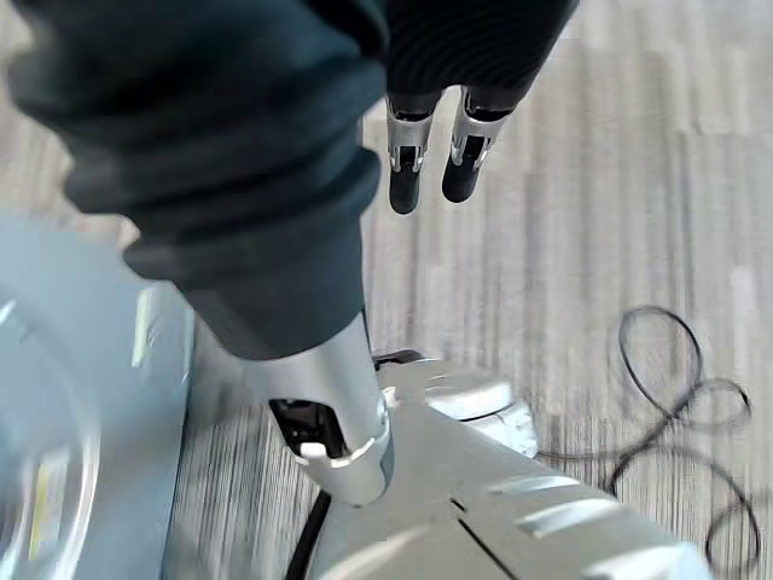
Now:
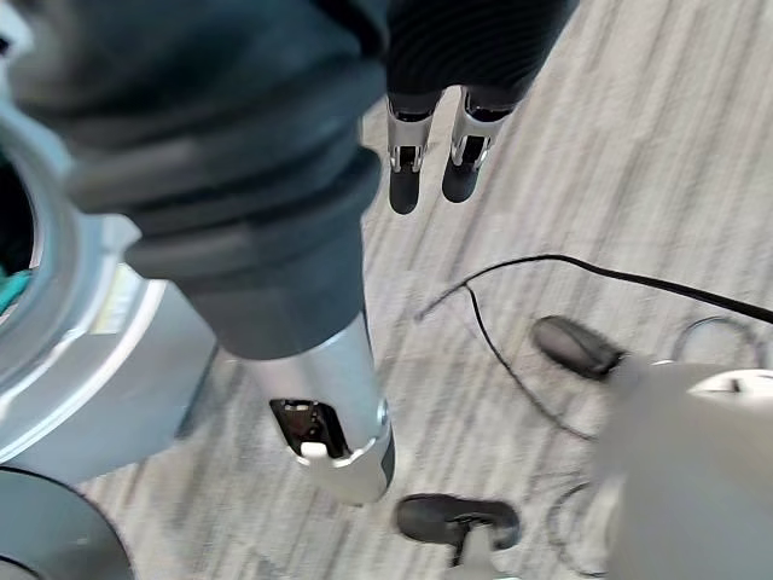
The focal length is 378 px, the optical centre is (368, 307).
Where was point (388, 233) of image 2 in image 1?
hidden
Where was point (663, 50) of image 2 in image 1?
hidden
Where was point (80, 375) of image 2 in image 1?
out of view
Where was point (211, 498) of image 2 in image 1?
out of view
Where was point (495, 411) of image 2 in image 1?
hidden
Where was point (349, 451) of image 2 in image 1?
on the gripper
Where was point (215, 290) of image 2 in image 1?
on the gripper
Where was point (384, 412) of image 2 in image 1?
on the gripper
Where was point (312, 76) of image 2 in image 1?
on the gripper
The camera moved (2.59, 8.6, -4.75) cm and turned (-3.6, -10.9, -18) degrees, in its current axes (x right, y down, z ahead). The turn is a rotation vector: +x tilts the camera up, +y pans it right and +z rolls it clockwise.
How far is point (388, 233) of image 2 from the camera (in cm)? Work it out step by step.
In image 1: hidden, so can't triangulate
Depth ≈ 62.8 cm
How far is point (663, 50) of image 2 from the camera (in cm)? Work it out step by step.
In image 1: hidden, so can't triangulate
Depth ≈ 59.4 cm
